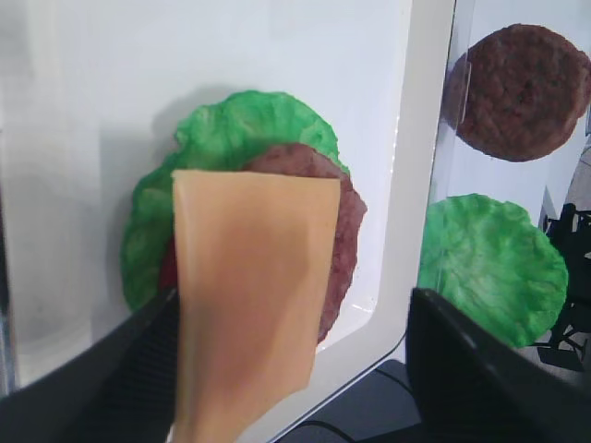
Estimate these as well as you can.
Question: How far does the camera sit from the spot at (x=108, y=326)? Use a full sentence.
Answer: From the look of it, the spot at (x=108, y=326) is 17 centimetres from the camera.

Question: Please tell me the depth of the spot at (x=462, y=209) as seen from the camera. Use a full sentence.
Answer: The camera depth at the spot at (x=462, y=209) is 33 centimetres.

Question: If you stretched a string from the spot at (x=112, y=50) straight to the spot at (x=72, y=272), how long would it be? Use a full sentence.
Answer: The vector from the spot at (x=112, y=50) to the spot at (x=72, y=272) has a length of 8 centimetres.

Question: Give an estimate of the distance between the spot at (x=433, y=412) and the spot at (x=462, y=209). Use a full sentence.
Answer: The straight-line distance between the spot at (x=433, y=412) and the spot at (x=462, y=209) is 25 centimetres.

Question: Which one is more in the foreground, the spot at (x=433, y=412) or the spot at (x=130, y=418)? Use a full sentence.
Answer: Of the spot at (x=433, y=412) and the spot at (x=130, y=418), the shallower in depth is the spot at (x=130, y=418).

Question: Looking at this photo, what's the depth of the spot at (x=112, y=50)? Use a full sentence.
Answer: The z-distance from the camera to the spot at (x=112, y=50) is 15 centimetres.

